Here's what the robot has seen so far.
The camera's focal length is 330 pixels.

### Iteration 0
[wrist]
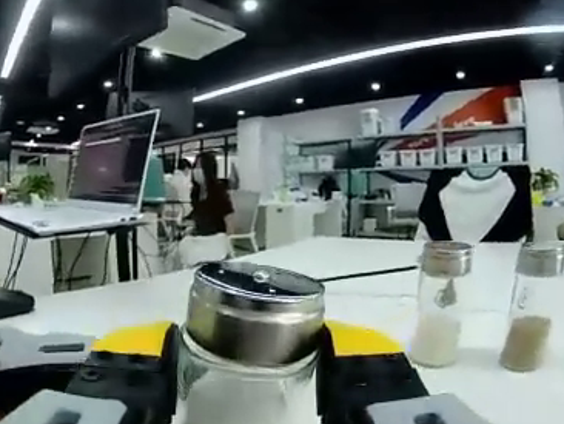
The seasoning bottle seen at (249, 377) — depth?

0.09 metres


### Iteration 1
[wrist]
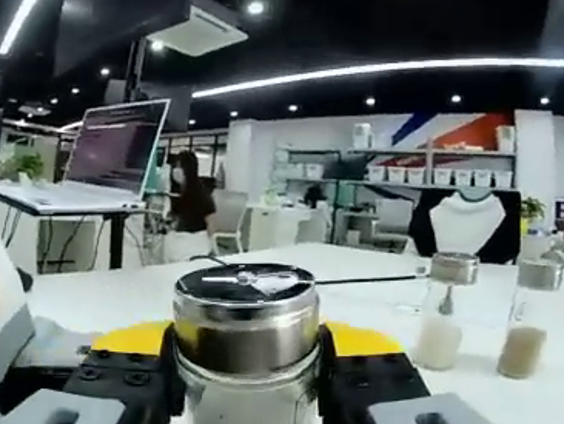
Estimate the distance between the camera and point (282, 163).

6.04 metres

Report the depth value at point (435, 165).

4.76 metres


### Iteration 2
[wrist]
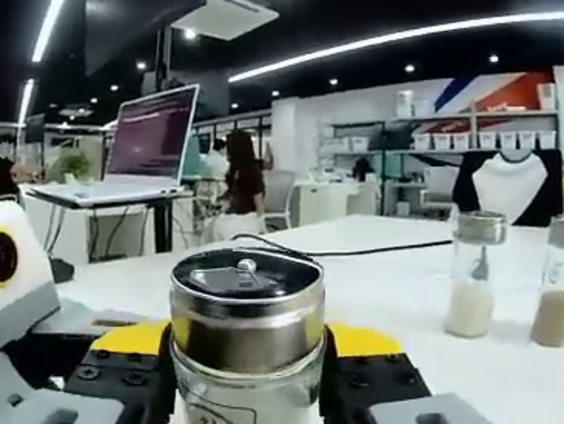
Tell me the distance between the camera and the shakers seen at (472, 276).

0.27 metres

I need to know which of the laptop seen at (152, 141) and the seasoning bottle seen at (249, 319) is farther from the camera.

The laptop

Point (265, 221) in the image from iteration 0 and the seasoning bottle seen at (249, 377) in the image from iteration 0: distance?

3.60 metres

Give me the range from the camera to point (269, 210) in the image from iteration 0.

3.66 metres

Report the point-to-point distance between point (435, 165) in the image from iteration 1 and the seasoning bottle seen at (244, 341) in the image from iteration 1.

5.34 metres

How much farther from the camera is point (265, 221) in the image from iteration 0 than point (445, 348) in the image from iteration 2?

3.41 metres

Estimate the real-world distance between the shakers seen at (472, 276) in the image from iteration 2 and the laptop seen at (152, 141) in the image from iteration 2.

0.73 metres

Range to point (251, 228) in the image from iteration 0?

2.55 metres

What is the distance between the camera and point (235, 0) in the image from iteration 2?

2.55 metres

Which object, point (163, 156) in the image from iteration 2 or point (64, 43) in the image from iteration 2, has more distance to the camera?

Point (64, 43) in the image from iteration 2

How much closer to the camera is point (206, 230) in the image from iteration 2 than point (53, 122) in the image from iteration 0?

2.81 metres

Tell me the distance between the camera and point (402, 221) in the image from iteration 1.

4.33 metres

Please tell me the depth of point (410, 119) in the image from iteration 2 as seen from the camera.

4.90 metres

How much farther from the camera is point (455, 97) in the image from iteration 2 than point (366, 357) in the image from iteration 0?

4.55 metres

